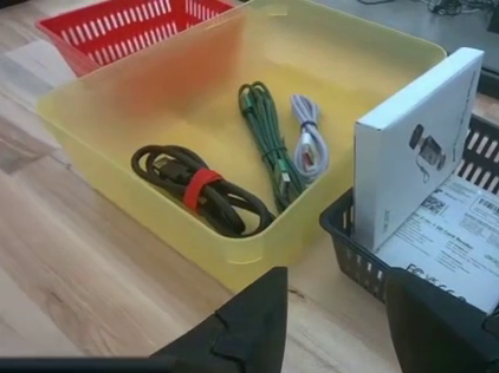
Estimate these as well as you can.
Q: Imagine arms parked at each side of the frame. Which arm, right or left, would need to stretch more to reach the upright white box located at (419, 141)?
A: Left.
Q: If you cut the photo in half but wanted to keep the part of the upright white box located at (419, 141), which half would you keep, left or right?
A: Right.
